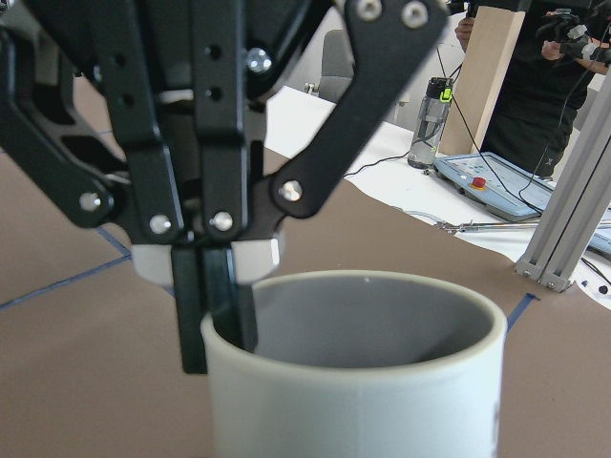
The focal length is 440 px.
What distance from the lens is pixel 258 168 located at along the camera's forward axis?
127mm

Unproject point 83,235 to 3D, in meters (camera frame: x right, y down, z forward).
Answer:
(-0.297, 0.010, 0.588)

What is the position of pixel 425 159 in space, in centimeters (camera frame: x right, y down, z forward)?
(31.2, -17.8, 116.4)

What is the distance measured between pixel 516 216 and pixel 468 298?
889 mm

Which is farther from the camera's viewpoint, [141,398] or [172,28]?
[141,398]

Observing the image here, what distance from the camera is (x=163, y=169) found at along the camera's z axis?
0.120 meters

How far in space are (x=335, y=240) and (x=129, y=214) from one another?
0.526 meters

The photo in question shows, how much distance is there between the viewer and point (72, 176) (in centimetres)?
12.3

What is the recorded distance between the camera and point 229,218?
0.120m

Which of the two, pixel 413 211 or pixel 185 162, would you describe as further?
pixel 413 211

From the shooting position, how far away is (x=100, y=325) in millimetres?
460

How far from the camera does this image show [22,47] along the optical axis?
120 mm

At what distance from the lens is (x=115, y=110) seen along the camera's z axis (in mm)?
115

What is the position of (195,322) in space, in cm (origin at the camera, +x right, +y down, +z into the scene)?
(-3.4, 2.9, 13.3)

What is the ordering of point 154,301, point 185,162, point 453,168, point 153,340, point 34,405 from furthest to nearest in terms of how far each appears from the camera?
point 453,168, point 154,301, point 153,340, point 34,405, point 185,162

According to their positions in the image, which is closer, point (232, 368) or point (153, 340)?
point (232, 368)

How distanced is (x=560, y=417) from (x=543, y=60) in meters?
1.198

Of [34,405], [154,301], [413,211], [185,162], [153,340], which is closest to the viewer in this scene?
[185,162]

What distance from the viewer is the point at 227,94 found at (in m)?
0.110

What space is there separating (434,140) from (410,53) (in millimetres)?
1095

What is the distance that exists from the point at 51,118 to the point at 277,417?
0.103 metres

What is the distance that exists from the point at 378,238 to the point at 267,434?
57.1 cm

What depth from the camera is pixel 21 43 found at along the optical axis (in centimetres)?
12.0
